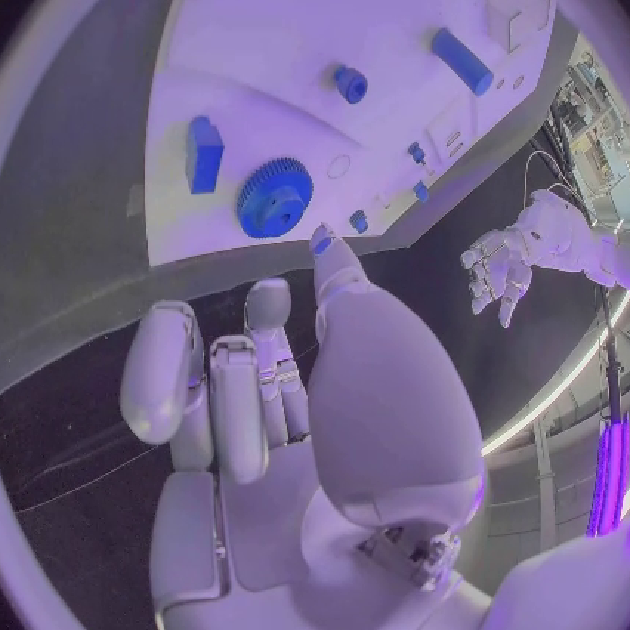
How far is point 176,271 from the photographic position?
0.151 metres

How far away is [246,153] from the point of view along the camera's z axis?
10.2 cm

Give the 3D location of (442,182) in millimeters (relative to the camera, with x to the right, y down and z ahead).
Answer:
(255, -216, 319)

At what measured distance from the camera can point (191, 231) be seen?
124 millimetres

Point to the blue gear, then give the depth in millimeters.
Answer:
[277, 195], 125 millimeters

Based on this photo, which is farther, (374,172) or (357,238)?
(357,238)

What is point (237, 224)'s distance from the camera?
14.9 cm

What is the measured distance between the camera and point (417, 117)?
13.6 centimetres

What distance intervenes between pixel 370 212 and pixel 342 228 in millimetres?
49

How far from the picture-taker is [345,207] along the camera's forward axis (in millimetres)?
224

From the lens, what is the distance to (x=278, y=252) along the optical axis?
0.231 m

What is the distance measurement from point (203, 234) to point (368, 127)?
0.466ft

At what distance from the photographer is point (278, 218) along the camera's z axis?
0.138 meters

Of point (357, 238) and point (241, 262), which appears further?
point (357, 238)

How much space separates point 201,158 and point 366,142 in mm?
133

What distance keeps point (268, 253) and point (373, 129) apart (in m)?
0.148

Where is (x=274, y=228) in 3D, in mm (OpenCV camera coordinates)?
(-31, -52, 144)

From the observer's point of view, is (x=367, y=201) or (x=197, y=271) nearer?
(x=197, y=271)
